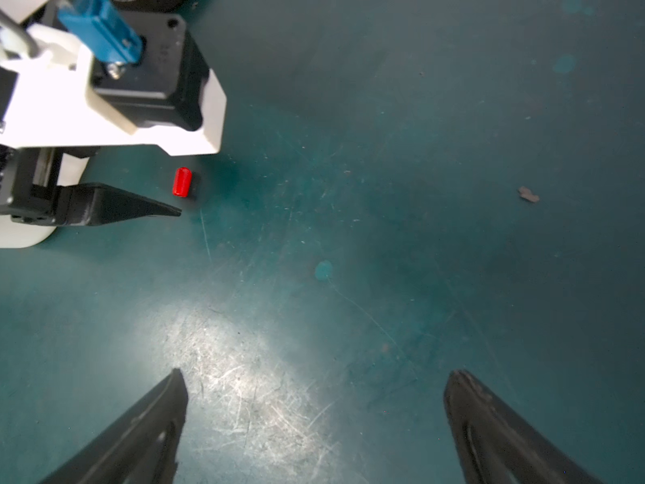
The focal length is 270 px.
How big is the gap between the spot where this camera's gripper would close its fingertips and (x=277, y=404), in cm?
12.5

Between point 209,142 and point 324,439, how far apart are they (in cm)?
19.4

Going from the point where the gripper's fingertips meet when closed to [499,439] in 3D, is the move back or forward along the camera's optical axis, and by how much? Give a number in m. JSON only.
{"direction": "back", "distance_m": 0.023}

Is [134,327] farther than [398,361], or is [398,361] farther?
[134,327]

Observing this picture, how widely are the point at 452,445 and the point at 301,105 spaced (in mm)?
259

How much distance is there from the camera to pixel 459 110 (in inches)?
8.37

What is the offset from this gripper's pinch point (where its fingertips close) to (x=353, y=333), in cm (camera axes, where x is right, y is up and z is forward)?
(2.6, -1.3, 10.4)

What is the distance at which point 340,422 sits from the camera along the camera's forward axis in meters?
0.192

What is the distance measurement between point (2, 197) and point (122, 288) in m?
0.126

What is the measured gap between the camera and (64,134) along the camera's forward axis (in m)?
0.118

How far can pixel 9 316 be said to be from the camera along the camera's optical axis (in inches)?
9.77

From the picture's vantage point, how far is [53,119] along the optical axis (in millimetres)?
113

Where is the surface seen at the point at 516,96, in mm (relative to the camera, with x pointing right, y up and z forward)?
(144, 101, 208)

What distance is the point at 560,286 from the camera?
18.6 cm

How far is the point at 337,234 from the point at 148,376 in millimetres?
189

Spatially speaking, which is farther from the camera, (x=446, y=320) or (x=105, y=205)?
(x=446, y=320)

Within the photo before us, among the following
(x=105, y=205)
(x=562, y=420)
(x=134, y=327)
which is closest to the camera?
(x=105, y=205)

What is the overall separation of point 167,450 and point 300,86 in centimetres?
24.5

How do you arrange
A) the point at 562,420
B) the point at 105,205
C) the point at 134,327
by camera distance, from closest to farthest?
the point at 105,205 < the point at 562,420 < the point at 134,327

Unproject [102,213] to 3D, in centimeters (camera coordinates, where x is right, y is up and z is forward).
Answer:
(-12.8, 1.5, 15.1)

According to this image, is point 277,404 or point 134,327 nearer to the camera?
point 277,404

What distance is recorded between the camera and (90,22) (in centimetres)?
9.2

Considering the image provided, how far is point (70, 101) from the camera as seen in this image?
0.113 m

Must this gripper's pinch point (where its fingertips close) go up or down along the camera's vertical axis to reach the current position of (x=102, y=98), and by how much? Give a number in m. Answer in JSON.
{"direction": "up", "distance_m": 0.108}

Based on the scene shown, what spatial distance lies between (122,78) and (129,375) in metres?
0.215

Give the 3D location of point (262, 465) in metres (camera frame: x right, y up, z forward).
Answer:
(-0.044, -0.149, 0.195)

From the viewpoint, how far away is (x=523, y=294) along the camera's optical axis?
0.618 feet
